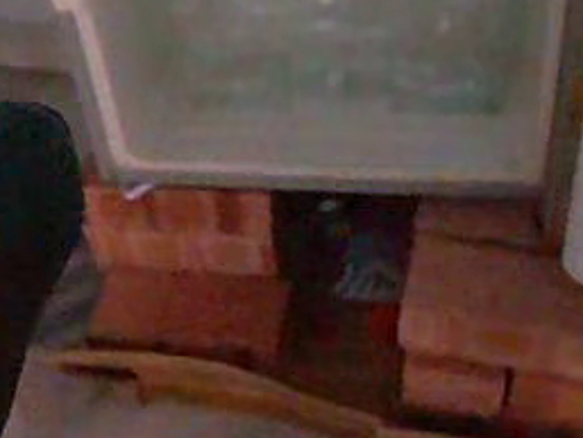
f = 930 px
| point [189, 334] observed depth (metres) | 0.97 |
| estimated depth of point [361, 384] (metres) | 0.97 |
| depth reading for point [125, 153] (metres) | 0.89 |
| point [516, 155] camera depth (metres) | 0.86 |
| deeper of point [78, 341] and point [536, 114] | point [78, 341] |
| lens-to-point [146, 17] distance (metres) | 0.88 |
